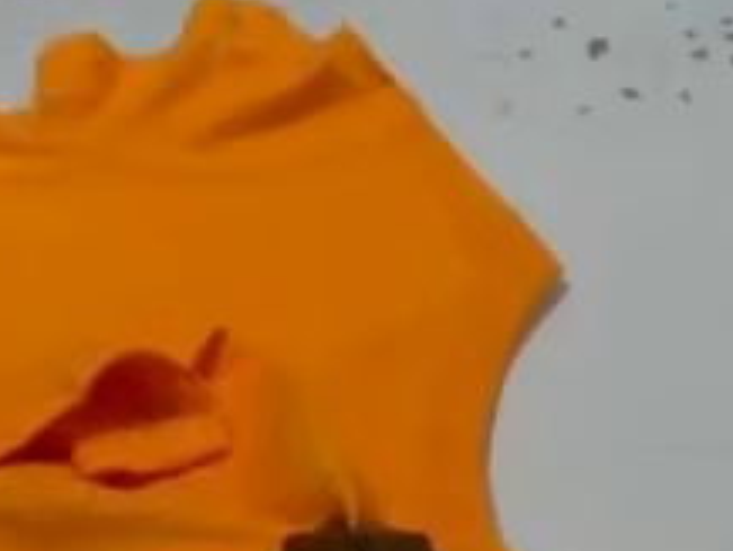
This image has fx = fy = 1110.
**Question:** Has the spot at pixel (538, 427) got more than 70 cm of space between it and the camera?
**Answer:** no

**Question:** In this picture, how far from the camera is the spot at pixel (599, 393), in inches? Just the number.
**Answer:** 12.2

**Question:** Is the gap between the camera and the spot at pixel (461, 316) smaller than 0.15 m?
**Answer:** no

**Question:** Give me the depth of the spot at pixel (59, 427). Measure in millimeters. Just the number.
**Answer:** 316

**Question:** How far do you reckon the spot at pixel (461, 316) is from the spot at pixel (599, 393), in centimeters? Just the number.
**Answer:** 5.1

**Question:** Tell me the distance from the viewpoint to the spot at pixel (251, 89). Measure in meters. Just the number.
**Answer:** 0.457

